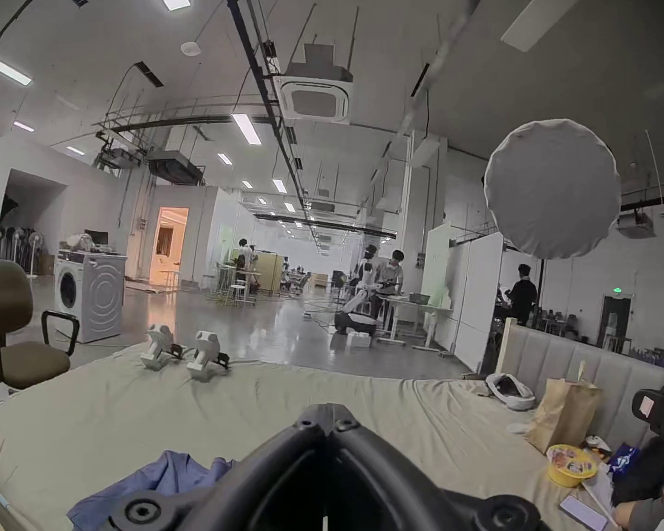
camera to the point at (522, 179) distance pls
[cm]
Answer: Its depth is about 112.6 cm.
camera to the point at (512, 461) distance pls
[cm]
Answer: Its depth is about 51.6 cm.
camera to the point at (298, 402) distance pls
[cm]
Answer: Its depth is about 83.2 cm.
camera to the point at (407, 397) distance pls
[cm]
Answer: Its depth is about 98.8 cm.
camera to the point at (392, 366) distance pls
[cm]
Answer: Its depth is about 294.4 cm.
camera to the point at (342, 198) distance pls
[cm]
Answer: Its depth is about 761.2 cm.
